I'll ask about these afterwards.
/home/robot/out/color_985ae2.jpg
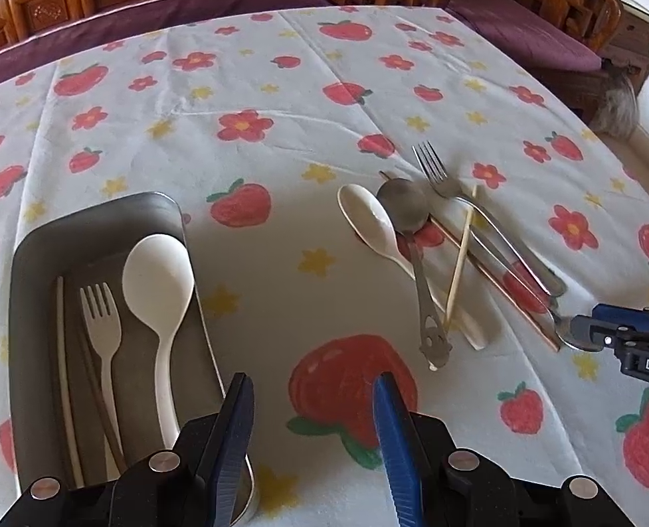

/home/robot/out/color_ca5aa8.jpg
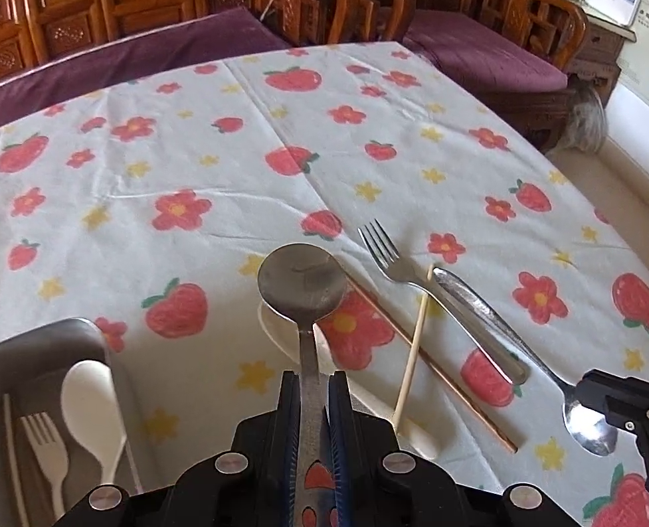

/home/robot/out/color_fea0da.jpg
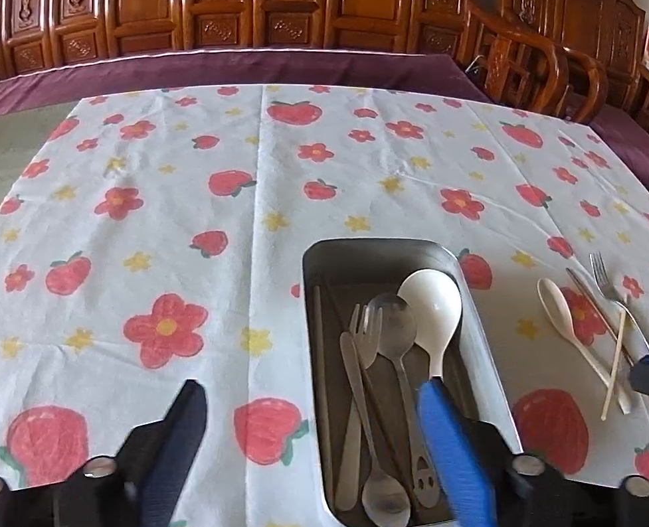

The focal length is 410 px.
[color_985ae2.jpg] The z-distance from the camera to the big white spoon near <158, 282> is 0.253 m.
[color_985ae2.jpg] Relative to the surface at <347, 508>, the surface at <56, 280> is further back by 0.060 m.
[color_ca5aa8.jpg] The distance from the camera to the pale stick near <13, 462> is 0.196 m.
